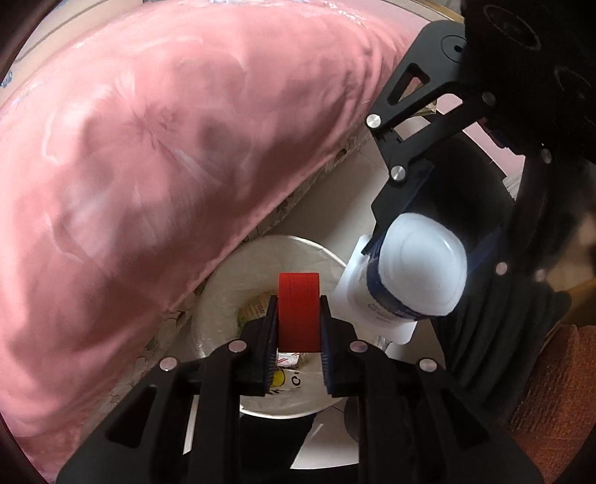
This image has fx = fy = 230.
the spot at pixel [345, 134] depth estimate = 24 cm.
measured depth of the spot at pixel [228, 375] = 6 cm.
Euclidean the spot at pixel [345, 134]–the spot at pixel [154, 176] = 21 cm.
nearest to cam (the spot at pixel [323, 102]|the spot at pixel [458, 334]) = The spot at pixel [323, 102].
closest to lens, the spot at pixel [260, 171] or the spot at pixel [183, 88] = The spot at pixel [183, 88].
